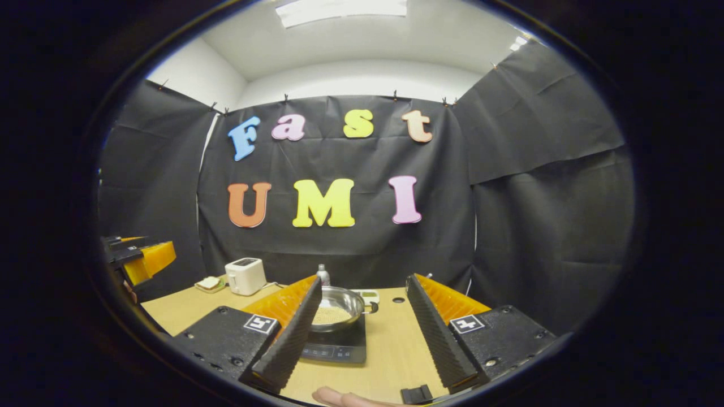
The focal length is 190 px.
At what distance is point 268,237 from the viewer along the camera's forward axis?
99.5 cm

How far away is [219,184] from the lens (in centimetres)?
94.3

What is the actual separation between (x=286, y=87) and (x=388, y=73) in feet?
3.23

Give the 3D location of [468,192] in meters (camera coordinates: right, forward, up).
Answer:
(0.667, 1.013, 0.111)

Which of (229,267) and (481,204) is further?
(481,204)

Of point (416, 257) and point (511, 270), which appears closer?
point (511, 270)

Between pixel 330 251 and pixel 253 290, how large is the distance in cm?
50.9

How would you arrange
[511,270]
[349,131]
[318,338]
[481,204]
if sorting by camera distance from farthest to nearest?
[349,131] > [481,204] > [511,270] > [318,338]

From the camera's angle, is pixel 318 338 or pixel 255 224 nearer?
pixel 318 338

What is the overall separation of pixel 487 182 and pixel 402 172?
535mm

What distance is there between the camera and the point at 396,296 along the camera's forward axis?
0.74 m

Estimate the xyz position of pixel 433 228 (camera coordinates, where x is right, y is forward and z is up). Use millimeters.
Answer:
(414, 1013, -140)

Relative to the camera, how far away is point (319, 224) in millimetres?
1045

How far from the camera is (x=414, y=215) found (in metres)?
1.03

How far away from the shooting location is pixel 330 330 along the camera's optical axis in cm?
36.0

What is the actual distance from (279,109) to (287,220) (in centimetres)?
95.0

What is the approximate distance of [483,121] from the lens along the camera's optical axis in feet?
2.68

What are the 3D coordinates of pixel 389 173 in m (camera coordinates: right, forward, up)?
(0.159, 1.089, 0.241)

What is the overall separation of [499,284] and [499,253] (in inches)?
7.75

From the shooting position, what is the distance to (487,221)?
86.6 centimetres

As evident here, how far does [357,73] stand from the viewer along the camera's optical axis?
1.24 m

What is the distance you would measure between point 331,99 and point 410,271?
147.4 cm

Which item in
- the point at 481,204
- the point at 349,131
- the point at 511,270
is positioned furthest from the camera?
the point at 349,131
